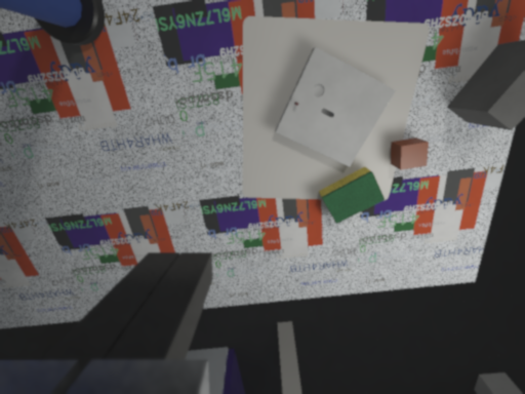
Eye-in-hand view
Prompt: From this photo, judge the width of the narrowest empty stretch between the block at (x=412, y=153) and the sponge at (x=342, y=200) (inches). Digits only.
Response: 1.5

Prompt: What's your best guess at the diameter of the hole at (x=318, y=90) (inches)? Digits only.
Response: 0.7

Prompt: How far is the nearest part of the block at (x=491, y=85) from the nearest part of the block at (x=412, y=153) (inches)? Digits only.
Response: 2.4

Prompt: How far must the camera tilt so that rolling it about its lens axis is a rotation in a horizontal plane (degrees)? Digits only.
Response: 23

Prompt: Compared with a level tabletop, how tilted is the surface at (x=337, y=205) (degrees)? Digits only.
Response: 0

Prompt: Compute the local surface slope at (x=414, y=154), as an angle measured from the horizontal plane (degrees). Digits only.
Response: 0

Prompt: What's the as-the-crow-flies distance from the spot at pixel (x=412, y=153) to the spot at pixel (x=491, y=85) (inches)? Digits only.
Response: 4.9

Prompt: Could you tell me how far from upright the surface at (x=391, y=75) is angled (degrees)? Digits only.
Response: 90

